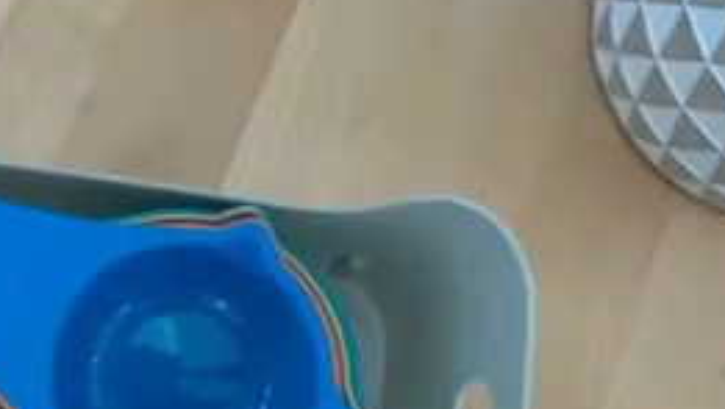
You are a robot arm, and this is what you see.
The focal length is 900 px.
Determine the distance from point (62,290) to point (343,276).
(A) 187 millimetres
(B) 344 millimetres
(C) 101 millimetres
(C)
How far off is point (484,293) from whoever took this picture?
(A) 340 millimetres
(B) 223 millimetres
(C) 147 millimetres
(B)
Check whether the distance from the camera to point (156,340) is below 500 millimetres.
(A) No
(B) Yes
(B)
Estimate the camera's range to point (62,290).
(A) 191 millimetres
(B) 109 millimetres
(C) 62 millimetres
(D) 336 millimetres
(A)
point (195,148) further than 700 millimetres from cam
(A) No
(B) Yes
(A)
Depth estimate for point (343,276), please.
(A) 273 millimetres
(B) 598 millimetres
(A)
depth of point (93,388)
(A) 97 millimetres
(B) 389 millimetres
(C) 194 millimetres
(C)
